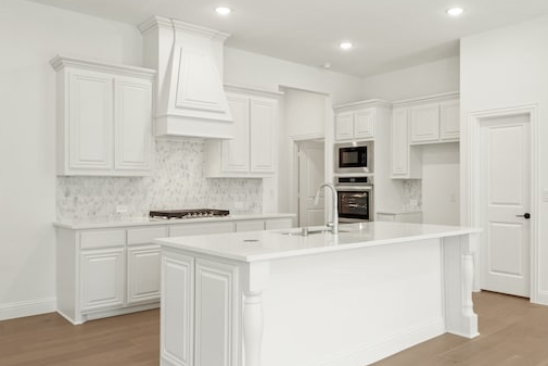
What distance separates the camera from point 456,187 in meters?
6.25

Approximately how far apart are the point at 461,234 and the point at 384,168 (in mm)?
3124

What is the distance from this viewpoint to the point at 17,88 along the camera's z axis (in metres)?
4.53

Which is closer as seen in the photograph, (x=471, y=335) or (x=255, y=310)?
(x=255, y=310)

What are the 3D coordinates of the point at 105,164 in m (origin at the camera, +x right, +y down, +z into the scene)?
(-1.61, -0.18, 4.66)

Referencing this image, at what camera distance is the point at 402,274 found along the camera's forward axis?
349cm

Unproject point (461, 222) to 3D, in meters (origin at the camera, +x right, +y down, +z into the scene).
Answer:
(2.15, 0.45, 5.35)

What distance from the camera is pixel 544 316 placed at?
4.25 m

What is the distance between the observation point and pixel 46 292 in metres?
4.67

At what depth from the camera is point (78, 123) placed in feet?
14.8

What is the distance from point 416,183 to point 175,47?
12.6ft

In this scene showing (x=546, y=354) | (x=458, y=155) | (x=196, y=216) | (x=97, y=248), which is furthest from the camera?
(x=458, y=155)

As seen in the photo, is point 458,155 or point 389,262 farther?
point 458,155

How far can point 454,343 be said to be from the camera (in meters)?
3.54

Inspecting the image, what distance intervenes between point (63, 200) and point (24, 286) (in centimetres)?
86

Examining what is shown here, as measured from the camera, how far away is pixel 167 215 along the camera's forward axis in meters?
4.89

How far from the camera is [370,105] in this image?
6.62 meters

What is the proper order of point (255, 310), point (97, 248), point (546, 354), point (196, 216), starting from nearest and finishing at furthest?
1. point (255, 310)
2. point (546, 354)
3. point (97, 248)
4. point (196, 216)

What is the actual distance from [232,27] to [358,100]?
2.93m

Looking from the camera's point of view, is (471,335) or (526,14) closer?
(471,335)

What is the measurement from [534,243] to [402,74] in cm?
321

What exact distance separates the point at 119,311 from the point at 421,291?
9.05 ft

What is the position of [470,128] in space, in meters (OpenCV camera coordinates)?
(2.24, -0.62, 5.33)
